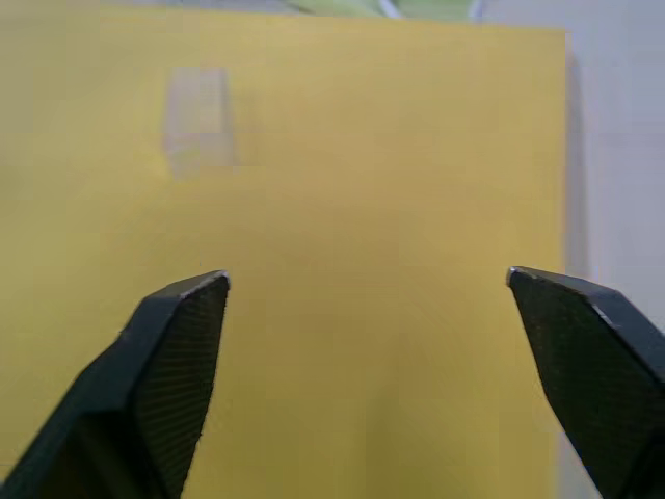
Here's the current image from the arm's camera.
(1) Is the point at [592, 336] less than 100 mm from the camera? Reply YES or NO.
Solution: YES
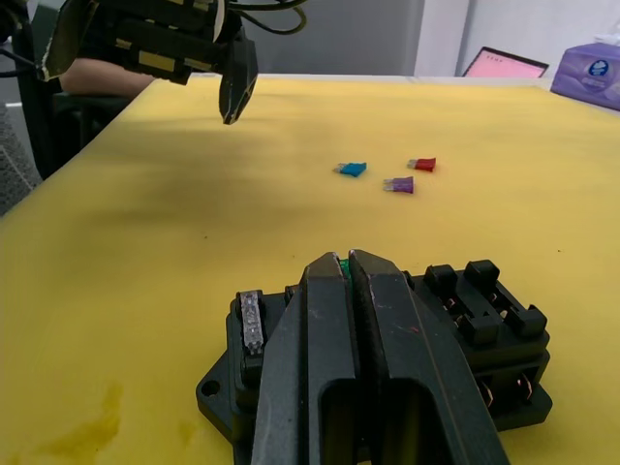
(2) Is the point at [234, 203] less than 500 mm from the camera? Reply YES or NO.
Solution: YES
